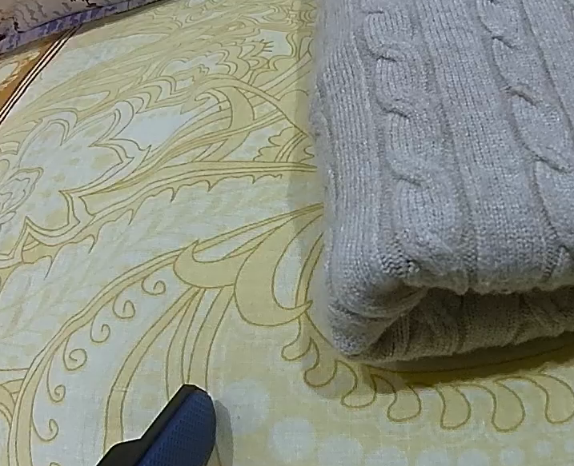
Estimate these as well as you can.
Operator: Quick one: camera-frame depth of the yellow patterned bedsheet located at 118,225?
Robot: 171 mm
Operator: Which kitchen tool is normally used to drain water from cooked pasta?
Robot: A colander.
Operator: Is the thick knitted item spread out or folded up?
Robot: It is folded up.
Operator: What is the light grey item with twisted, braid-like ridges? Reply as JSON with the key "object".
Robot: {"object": "cable-knit garment or blanket"}
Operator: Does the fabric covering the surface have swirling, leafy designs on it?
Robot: Yes, it does.
